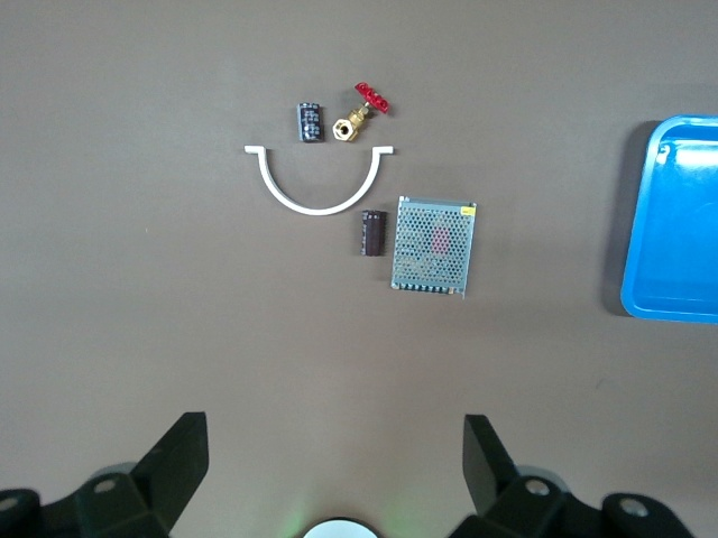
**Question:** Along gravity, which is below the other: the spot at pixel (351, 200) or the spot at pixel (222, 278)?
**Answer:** spot at pixel (222, 278)

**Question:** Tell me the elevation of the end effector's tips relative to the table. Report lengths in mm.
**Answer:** 466

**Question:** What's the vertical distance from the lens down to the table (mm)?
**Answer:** 614

